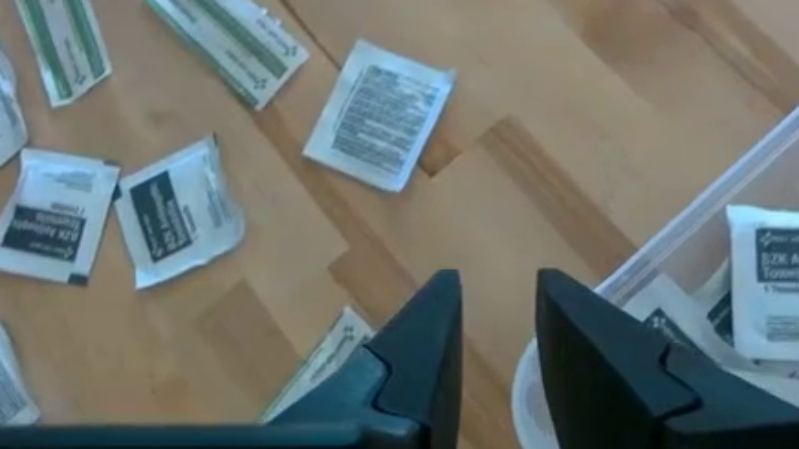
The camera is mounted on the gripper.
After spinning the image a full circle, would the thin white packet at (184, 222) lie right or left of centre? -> left
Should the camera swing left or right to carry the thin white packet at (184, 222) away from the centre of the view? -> right
